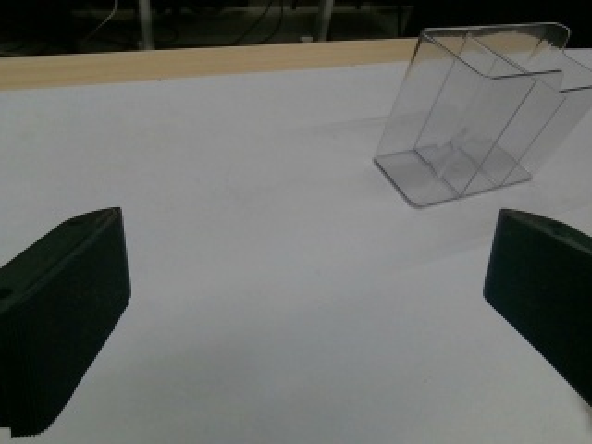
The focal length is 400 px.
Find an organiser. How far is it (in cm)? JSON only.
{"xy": [481, 115], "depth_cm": 23.2}
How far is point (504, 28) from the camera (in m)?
0.273
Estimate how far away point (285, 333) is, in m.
0.208
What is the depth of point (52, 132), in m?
0.289
